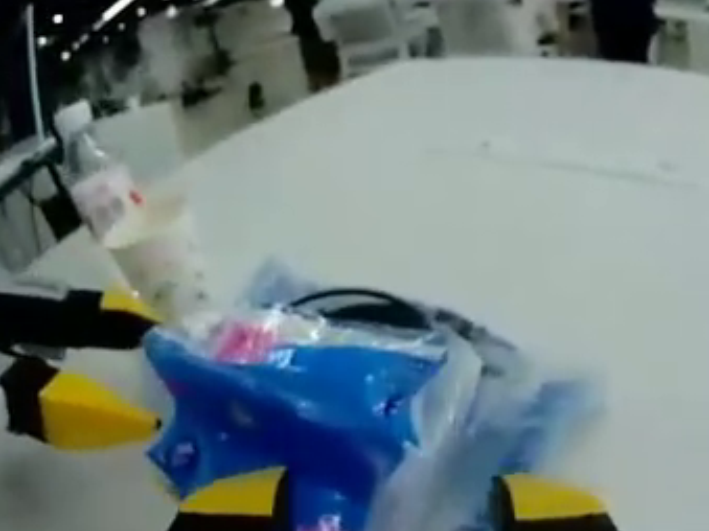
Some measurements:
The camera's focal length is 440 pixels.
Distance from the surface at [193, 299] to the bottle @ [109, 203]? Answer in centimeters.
The distance is about 11.6 cm.
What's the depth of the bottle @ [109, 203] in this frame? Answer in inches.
The bottle @ [109, 203] sits about 12.7 in away.
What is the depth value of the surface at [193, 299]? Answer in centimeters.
I'd estimate 30.3 cm.
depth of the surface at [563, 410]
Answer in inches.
Approximately 6.3 in.
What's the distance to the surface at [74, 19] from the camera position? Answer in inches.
The depth is 156.2 in.
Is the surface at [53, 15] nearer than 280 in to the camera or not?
yes
